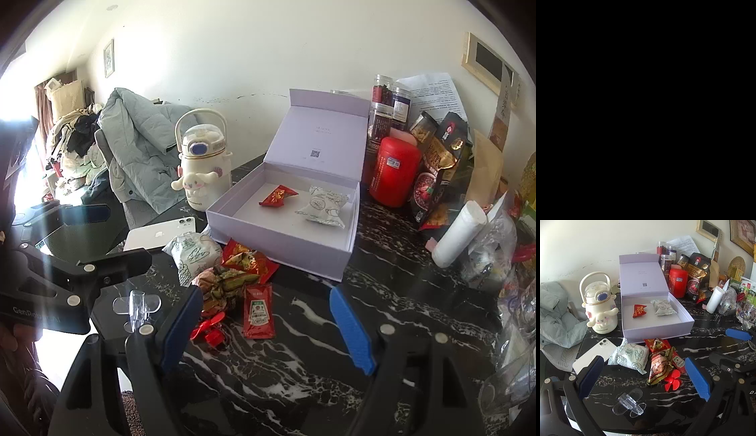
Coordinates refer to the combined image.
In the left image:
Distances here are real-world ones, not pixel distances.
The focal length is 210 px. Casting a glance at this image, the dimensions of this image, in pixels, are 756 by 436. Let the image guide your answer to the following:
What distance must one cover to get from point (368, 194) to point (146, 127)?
34.06 inches

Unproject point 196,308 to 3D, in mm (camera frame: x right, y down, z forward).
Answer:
(-38, 42, 103)

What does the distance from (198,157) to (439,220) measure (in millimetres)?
500

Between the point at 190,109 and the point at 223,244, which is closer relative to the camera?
the point at 223,244

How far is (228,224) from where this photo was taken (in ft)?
0.996

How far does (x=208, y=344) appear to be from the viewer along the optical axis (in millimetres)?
210

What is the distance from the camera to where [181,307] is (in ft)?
0.293

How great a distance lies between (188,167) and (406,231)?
1.478ft

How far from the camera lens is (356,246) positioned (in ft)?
1.103

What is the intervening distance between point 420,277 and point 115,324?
0.484 m

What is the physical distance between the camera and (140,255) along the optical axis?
11.6 cm

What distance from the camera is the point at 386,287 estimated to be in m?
0.267

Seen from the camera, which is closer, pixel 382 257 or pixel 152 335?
pixel 152 335

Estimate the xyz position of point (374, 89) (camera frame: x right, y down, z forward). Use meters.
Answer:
(0.307, -0.401, 0.417)

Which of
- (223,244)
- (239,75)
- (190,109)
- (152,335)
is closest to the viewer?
(152,335)

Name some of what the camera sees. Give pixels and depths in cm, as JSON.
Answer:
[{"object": "red candy", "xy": [278, 196], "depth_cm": 39.5}, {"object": "white pouch", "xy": [323, 207], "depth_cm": 34.9}, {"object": "black marbled tabletop", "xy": [385, 285], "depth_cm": 27.0}]

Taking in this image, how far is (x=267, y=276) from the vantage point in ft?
0.903

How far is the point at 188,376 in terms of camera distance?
178 mm
